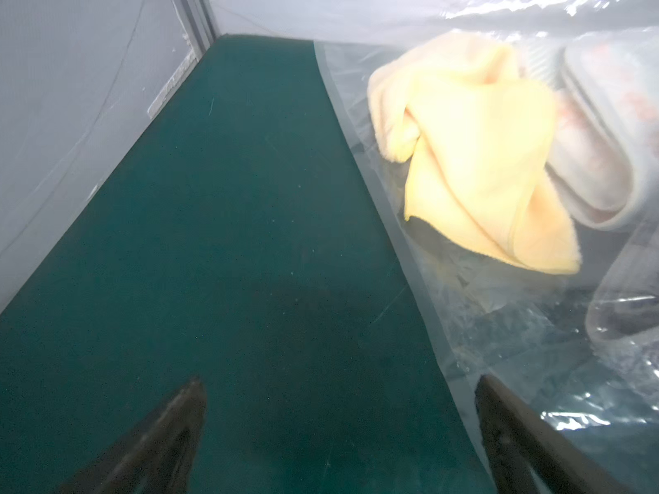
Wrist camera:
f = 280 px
the surface at (x=128, y=42) distance from the surface at (x=68, y=93): 9 centimeters
the surface at (x=128, y=42) rearward offset from the surface at (x=491, y=301): 14 centimeters
farther object (the surface at (x=68, y=93) | the surface at (x=492, y=303)): the surface at (x=68, y=93)
nearest pick (the surface at (x=43, y=150), the surface at (x=409, y=343)): the surface at (x=409, y=343)
camera range to the surface at (x=129, y=327): 18 centimeters
measured distance the surface at (x=409, y=343) to the surface at (x=491, y=301): 6 centimeters
